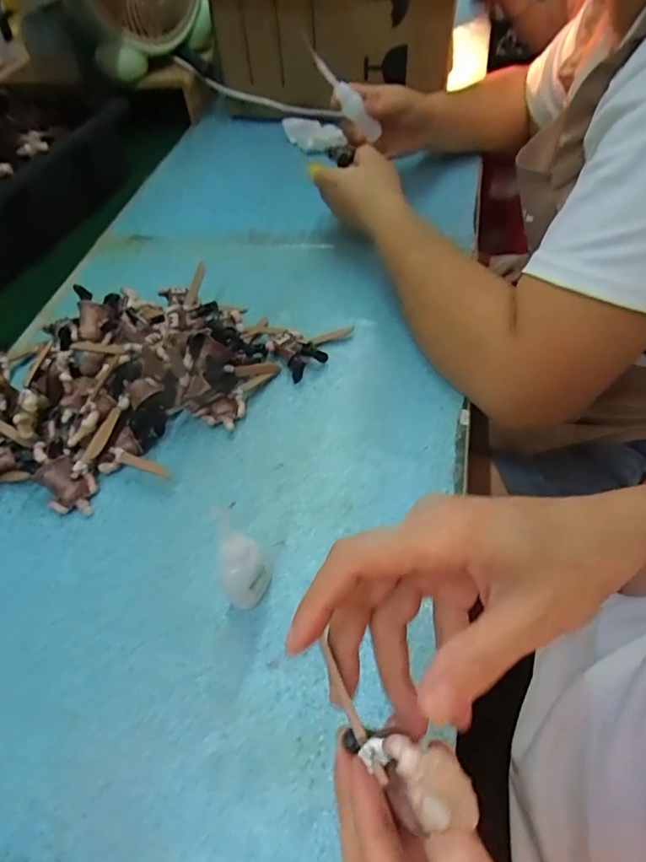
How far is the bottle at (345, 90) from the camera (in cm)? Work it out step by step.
Endpoints: (306, 37), (375, 142)
Physical size ≈ 13.4 cm
Size in the image = √((375 - 306)² + (142 - 37)²) = 126 px
Focal length ≈ 530 px
Depth = focal length · physical size / size in the image = 530 · 13.4 / 126 = 56.4 cm
